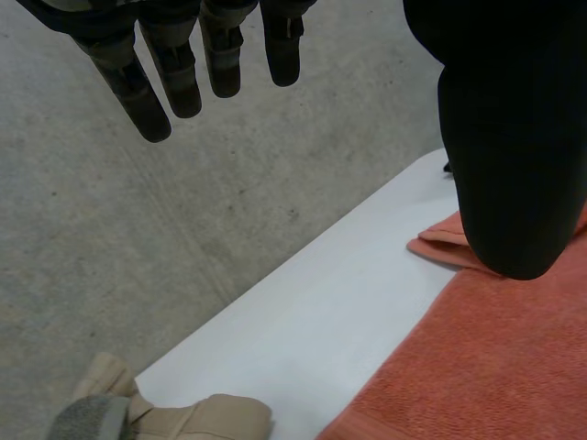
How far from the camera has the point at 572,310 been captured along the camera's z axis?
0.843 ft

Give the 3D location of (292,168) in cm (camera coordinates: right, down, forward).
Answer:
(-0.5, -11.5, 75.4)

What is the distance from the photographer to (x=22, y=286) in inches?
20.59

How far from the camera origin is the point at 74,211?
0.559 m

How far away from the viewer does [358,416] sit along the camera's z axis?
250mm

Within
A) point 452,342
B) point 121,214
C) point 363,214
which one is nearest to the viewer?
point 452,342

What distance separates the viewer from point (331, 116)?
2.655 feet

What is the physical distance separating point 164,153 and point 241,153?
0.474 ft

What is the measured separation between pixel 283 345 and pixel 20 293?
0.403 m

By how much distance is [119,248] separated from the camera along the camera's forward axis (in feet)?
1.931

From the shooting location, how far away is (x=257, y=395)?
0.362m

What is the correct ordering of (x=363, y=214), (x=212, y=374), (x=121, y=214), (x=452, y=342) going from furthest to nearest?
(x=363, y=214), (x=121, y=214), (x=212, y=374), (x=452, y=342)

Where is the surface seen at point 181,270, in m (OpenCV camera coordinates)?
(-0.200, 0.085, 0.636)

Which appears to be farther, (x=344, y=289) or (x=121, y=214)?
(x=121, y=214)

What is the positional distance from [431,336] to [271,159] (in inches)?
20.27

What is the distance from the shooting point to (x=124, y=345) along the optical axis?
1.921 ft

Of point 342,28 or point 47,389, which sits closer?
point 47,389

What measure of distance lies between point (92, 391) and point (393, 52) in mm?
931

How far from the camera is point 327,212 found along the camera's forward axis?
31.25 inches

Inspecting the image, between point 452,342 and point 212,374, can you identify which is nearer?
point 452,342

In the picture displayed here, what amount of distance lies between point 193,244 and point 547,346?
54.2 cm

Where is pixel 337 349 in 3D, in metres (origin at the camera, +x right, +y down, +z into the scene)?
(0.044, 0.128, 0.362)

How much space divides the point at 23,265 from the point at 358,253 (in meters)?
0.499
